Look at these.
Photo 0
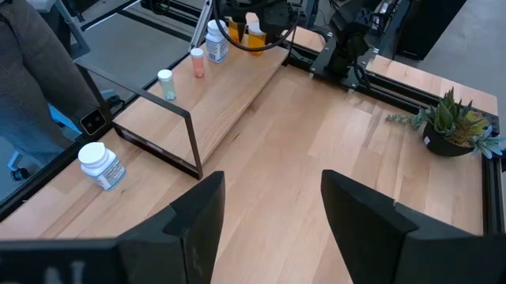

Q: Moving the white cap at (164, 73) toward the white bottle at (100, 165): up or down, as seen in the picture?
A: down
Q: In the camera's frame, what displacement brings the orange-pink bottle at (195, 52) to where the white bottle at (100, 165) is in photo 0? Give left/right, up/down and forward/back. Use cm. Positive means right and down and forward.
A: (-12.1, +22.3, -12.9)
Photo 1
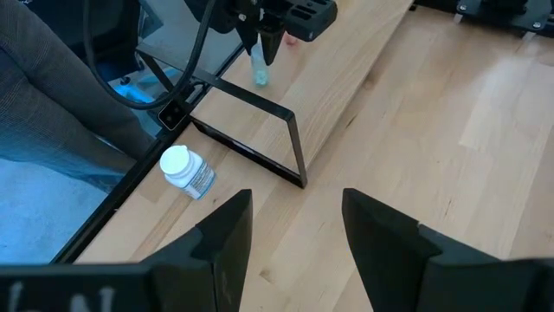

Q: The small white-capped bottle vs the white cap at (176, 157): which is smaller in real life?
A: white cap
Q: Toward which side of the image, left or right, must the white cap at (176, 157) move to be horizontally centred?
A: right
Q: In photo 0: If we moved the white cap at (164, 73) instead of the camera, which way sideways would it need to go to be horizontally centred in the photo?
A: right
